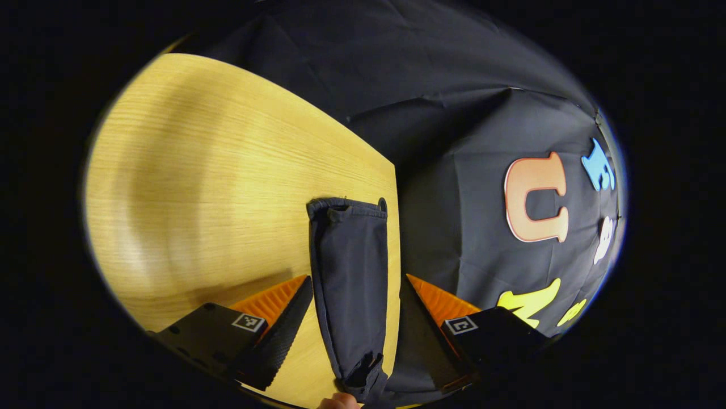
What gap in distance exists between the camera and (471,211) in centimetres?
39.6

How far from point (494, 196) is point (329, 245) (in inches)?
16.87

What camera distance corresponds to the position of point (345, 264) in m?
0.21

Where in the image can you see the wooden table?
[198, 187]

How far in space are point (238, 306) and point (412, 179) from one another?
1.528 feet

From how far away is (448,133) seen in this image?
414mm

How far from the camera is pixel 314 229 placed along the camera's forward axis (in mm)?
180

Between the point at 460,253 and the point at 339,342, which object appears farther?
the point at 460,253

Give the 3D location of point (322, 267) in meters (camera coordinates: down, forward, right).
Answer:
(0.072, 0.181, -0.043)

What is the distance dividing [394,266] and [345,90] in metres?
0.53

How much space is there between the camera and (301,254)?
16.3 cm

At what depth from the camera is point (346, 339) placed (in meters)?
0.19

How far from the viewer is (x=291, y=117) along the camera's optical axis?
0.16m

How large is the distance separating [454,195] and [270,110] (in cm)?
42.9

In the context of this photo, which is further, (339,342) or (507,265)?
(507,265)

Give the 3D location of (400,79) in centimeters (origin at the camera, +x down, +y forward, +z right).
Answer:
(-37.2, 34.3, 9.8)

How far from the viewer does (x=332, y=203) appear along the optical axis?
8.00 inches

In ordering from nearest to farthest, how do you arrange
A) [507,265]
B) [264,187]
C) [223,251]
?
[223,251], [264,187], [507,265]
